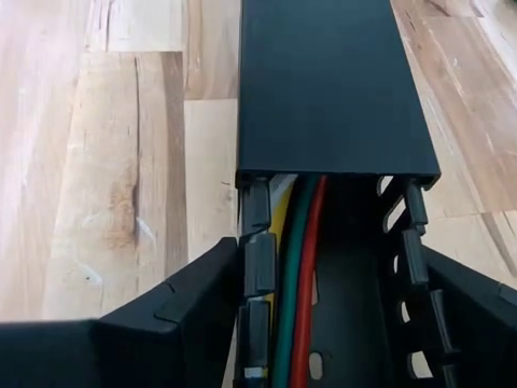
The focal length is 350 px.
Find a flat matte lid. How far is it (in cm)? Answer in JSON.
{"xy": [333, 86], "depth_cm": 9.6}
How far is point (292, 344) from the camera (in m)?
0.087
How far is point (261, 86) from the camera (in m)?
0.094
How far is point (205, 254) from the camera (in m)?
0.092
